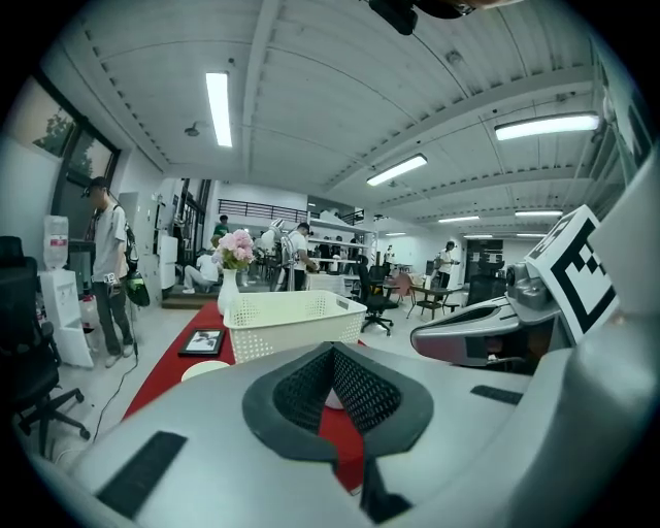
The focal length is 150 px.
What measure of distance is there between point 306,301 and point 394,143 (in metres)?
2.515

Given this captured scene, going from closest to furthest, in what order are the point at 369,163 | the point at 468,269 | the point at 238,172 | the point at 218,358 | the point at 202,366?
the point at 202,366 → the point at 218,358 → the point at 369,163 → the point at 238,172 → the point at 468,269

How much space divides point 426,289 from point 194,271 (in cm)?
436.1

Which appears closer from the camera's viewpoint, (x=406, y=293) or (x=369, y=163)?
(x=369, y=163)

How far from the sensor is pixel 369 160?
90.32 inches

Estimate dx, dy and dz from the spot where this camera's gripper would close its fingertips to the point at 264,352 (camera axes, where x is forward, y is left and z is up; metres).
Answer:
(0.167, 0.139, -0.116)

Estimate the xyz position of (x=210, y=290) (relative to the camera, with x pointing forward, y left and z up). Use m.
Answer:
(2.729, 2.433, -0.460)

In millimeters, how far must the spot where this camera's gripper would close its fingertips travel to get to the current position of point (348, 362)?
26

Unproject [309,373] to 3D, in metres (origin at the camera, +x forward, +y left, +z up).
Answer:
(0.078, 0.011, -0.060)

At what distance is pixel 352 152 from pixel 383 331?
3.005 metres

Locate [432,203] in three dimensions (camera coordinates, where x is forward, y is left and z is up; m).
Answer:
(3.752, -2.884, 1.808)

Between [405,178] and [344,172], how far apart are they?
1.305 m

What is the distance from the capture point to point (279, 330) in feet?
0.948

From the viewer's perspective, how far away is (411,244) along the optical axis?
16.522 ft

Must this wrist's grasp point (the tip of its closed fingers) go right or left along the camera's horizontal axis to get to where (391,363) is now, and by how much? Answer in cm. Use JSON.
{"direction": "right", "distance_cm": 2.4}

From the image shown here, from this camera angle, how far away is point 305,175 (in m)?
3.170

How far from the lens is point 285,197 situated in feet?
16.129

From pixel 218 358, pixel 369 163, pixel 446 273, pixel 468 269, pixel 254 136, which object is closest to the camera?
pixel 218 358

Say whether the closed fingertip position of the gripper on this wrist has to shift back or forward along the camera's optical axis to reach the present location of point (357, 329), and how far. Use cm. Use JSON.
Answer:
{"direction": "forward", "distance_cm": 30.3}

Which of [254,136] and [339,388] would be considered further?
[254,136]

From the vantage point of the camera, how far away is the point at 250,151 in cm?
209.6

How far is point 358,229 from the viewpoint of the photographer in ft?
12.217

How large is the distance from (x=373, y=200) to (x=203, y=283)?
4.690 meters

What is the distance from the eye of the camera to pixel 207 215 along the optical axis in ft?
13.635

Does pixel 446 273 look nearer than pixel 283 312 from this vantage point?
No

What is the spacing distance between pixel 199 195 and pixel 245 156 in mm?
3487

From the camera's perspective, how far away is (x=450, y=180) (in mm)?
2575
